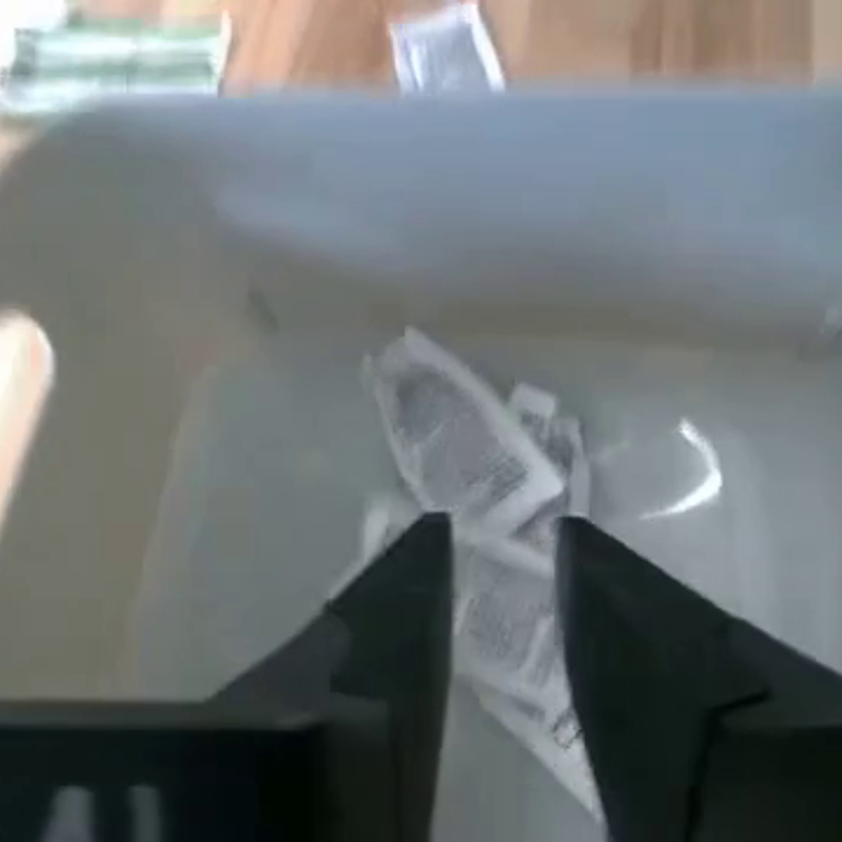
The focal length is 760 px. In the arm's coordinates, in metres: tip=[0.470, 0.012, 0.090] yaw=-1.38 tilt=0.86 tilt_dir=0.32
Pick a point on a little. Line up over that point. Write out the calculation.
Little: pixel (499, 550)
Going straight down, the gripper lands at: (535, 652)
Offset right in the image ≈ -0.007 m
Offset up in the image ≈ 0.023 m
Image right, in the arm's axes = (cos(yaw), sin(yaw)) = (cos(-1.38), sin(-1.38)) = (0.190, -0.982)
Image up, in the arm's axes = (-sin(yaw), cos(yaw)) = (0.982, 0.190)
Move = offset right × image right + offset up × image up = -0.007 × (0.190, -0.982) + 0.023 × (0.982, 0.190) = (0.021, 0.011) m
Goal = tip + move = (0.470, 0.012) + (0.021, 0.011) = (0.491, 0.023) m
Distance to move = √(0.021² + 0.011²) = 0.024 m
Already lined up (within 0.02 m)? 0.024 ≥ 0.02, so no
